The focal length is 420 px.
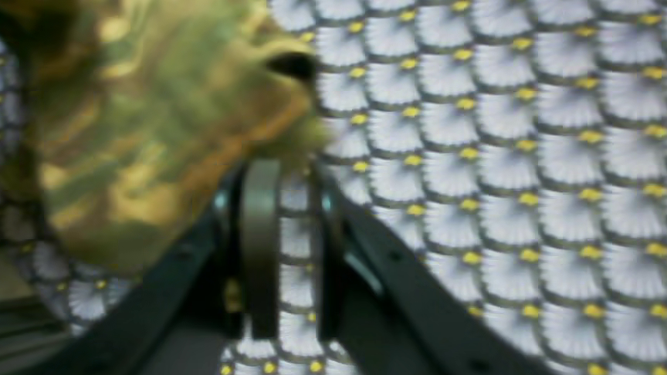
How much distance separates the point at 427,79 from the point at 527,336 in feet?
0.465

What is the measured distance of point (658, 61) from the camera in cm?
22.2

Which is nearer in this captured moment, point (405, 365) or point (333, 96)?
point (405, 365)

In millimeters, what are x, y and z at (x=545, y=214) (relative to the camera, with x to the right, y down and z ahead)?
(104, 14, 221)

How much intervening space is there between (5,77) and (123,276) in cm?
17.3

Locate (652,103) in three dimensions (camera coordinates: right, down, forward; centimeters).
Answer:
(15.1, -3.9, 22.0)

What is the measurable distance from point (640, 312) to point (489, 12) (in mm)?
166

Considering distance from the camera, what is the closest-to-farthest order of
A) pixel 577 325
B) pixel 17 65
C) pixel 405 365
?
pixel 405 365
pixel 577 325
pixel 17 65

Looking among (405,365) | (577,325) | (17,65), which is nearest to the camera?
(405,365)

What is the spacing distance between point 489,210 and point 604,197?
0.171 feet

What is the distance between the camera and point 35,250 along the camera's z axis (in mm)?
258

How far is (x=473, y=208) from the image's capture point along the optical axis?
22.6 cm

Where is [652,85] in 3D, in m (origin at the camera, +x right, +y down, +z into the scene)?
(0.151, -0.048, 0.221)

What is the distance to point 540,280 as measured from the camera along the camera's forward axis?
21.7cm

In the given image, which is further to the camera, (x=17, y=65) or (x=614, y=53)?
(x=17, y=65)

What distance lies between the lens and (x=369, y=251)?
84 millimetres

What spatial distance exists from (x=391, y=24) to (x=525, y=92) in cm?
8.0

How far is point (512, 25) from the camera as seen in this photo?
0.775 ft

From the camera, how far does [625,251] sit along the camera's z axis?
0.214m

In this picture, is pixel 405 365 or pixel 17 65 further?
pixel 17 65

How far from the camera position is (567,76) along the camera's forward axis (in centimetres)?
22.9

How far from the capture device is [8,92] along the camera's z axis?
28.2cm
